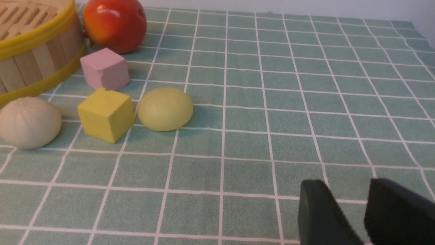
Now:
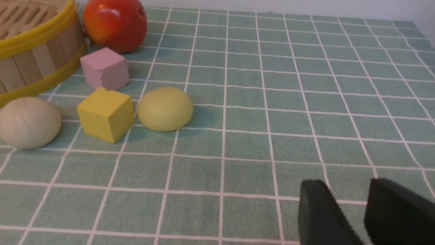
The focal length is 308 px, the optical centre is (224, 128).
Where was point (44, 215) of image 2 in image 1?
[45, 215]
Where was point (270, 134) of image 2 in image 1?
[270, 133]
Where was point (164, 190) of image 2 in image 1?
[165, 189]
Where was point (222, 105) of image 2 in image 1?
[222, 105]
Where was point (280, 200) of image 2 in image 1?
[279, 200]
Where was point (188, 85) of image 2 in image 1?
[188, 86]
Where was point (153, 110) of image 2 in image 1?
[153, 110]
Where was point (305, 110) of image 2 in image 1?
[304, 110]
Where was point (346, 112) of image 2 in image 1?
[345, 112]
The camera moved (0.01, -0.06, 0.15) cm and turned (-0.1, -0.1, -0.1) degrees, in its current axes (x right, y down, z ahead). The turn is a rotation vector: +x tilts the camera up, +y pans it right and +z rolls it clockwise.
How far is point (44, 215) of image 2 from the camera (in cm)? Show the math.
Match in image 1: (45, 215)
Lens distortion: small
Without the rotation = (45, 215) rotated by (0.1, 0.1, 0.1) degrees = (46, 214)
Disparity in x = 46 - 44 = 2 px, too small to triangulate
Depth by eye ≈ 24.3 cm
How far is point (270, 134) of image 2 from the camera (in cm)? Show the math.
Match in image 1: (270, 133)
Lens distortion: small
Without the rotation = (270, 133) rotated by (0.1, 0.1, 0.1) degrees = (271, 133)
Disparity in x = 271 - 270 = 1 px, too small to triangulate
Depth by eye ≈ 32.8 cm
